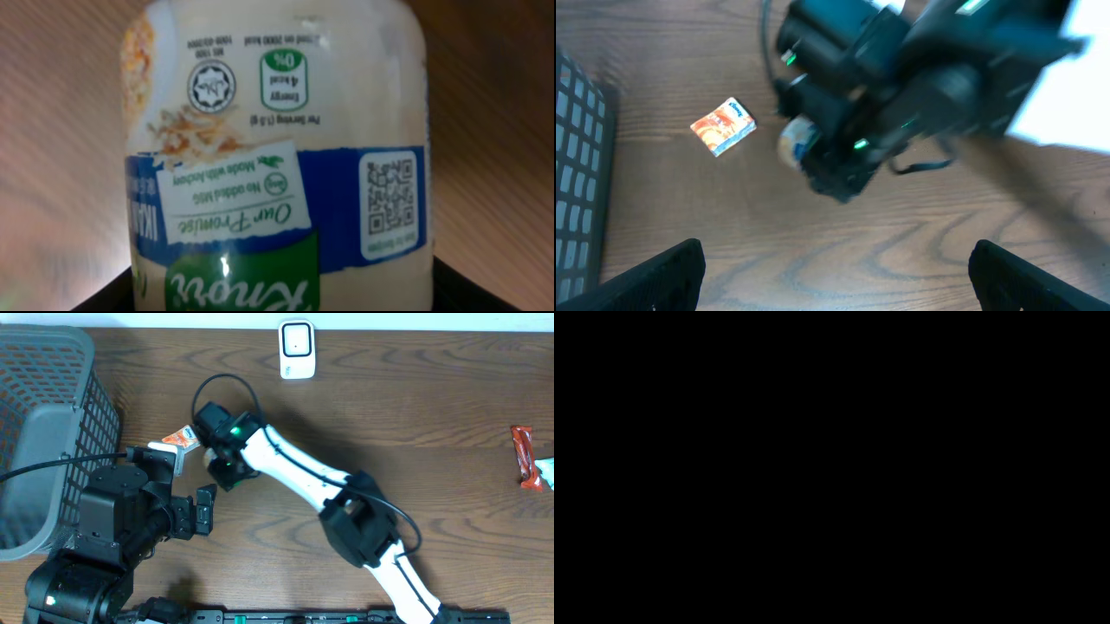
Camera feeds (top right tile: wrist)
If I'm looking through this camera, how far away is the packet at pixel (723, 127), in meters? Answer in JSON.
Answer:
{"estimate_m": 0.388}
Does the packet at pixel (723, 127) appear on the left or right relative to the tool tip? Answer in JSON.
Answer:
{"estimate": "left"}
